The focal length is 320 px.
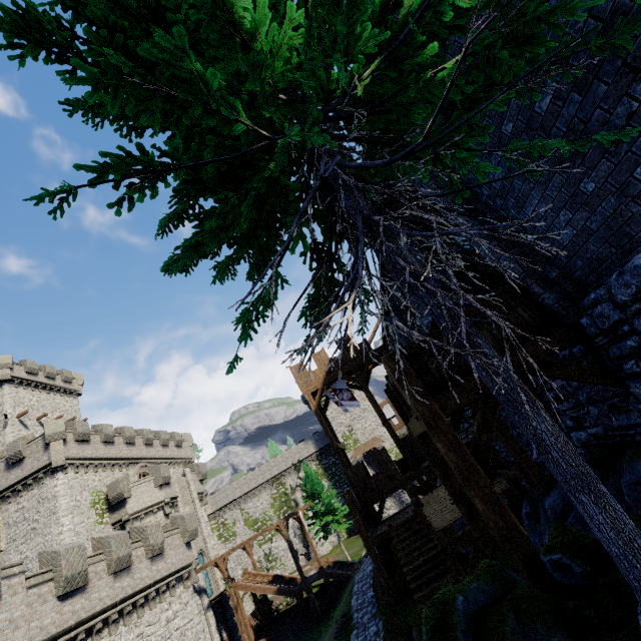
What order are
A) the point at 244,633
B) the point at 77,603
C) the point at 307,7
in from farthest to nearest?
the point at 244,633, the point at 77,603, the point at 307,7

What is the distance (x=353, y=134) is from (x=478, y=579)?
523cm

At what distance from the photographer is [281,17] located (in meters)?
4.38

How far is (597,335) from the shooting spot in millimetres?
4770

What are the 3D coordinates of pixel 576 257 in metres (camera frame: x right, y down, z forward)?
(4.01, -0.98, 5.02)

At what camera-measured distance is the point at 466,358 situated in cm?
316

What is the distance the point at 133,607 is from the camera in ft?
59.3

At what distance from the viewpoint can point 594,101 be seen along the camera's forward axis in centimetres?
369

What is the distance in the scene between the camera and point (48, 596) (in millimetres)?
14266

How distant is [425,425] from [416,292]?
2811mm

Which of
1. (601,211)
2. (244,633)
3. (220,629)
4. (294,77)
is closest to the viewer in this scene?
(294,77)

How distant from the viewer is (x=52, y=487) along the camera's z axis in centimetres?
2611

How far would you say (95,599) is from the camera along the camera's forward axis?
15984 mm

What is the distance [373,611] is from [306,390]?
40.7 feet

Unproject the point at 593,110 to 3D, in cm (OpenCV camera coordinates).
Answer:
(319, -246, 375)

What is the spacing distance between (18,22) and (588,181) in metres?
5.71

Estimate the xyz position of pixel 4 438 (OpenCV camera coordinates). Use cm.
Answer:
(-3463, 1290, 3512)

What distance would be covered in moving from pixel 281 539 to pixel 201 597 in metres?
26.9

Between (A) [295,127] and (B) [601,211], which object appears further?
(B) [601,211]

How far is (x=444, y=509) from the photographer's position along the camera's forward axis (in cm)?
1252

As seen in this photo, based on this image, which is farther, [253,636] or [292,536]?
[292,536]

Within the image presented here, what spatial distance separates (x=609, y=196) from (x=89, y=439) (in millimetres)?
38986

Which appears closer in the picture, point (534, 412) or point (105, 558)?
point (534, 412)
